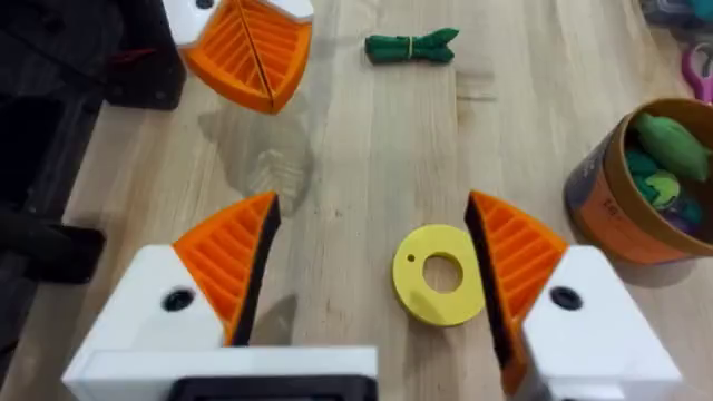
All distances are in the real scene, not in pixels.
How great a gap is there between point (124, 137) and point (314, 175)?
188mm

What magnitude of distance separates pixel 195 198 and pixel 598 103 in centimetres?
45.0

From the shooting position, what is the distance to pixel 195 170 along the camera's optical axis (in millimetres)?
388

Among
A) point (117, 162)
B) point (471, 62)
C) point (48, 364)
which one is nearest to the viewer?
point (48, 364)

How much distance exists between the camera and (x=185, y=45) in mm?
232

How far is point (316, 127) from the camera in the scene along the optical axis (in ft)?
1.375

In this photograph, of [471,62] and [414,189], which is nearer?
[414,189]

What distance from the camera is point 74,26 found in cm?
148.7

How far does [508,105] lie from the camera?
45.5cm

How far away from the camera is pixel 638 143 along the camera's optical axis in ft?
1.211

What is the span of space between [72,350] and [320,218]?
22.0 cm

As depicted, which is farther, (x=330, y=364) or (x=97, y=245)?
(x=97, y=245)

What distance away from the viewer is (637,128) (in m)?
0.359

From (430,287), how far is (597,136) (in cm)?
26.3

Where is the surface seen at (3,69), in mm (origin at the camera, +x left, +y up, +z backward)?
(1207, 422, -1374)

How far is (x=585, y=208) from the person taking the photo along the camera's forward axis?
14.74 inches

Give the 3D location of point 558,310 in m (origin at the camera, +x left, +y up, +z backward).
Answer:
(-0.056, -0.033, -0.116)

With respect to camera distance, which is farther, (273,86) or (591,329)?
(273,86)

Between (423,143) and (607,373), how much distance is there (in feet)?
1.114

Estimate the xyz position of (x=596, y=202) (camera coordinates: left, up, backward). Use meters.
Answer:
(-0.205, -0.007, -0.356)

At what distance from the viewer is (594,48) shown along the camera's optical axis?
1.653 feet

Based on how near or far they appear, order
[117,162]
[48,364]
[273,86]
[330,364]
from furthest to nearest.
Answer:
[117,162], [48,364], [273,86], [330,364]

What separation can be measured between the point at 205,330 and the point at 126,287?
1.26 inches
